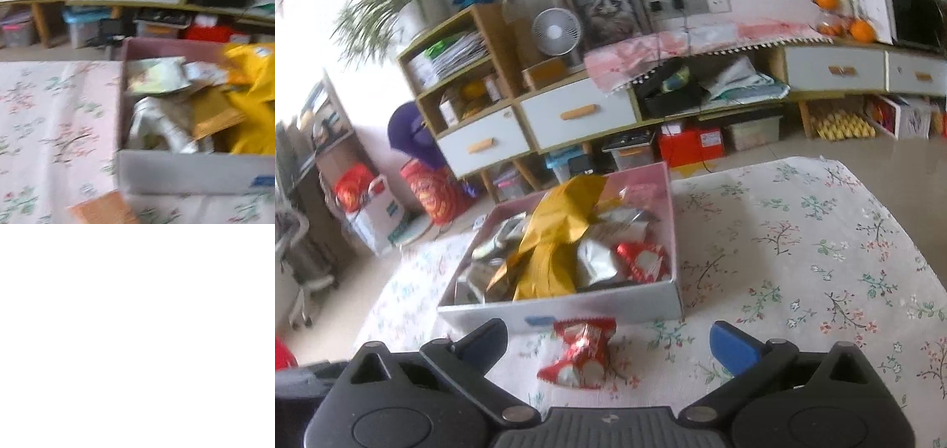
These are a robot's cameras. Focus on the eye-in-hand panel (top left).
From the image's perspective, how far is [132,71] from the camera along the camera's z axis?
307mm

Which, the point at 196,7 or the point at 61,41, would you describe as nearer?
the point at 196,7

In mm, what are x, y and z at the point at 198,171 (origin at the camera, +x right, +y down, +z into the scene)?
(44, 43, 223)

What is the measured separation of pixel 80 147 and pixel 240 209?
15.0cm

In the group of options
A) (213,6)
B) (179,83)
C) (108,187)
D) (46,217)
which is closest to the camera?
(46,217)

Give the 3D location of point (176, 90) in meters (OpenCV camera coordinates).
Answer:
(0.034, -0.019, 0.273)

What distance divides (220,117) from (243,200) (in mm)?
71

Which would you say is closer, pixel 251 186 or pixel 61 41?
pixel 251 186

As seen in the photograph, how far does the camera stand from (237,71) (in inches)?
12.12

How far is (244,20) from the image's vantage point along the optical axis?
1.024 metres

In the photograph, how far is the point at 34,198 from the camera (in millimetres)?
237

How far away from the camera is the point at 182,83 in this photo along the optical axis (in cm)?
27.7

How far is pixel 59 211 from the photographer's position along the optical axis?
228mm

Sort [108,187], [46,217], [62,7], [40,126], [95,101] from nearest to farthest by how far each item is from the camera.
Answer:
[46,217], [108,187], [40,126], [95,101], [62,7]

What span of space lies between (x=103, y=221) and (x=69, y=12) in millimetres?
983

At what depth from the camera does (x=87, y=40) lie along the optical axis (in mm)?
1090

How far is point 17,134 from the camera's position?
0.296 meters

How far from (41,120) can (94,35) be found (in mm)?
826

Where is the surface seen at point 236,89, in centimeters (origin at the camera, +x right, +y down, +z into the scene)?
(9.4, -2.3, 29.3)

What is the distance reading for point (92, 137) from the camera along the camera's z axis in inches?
11.66

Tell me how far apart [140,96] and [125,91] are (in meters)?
0.017

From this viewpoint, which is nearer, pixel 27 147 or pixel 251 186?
pixel 251 186

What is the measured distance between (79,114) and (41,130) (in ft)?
0.141
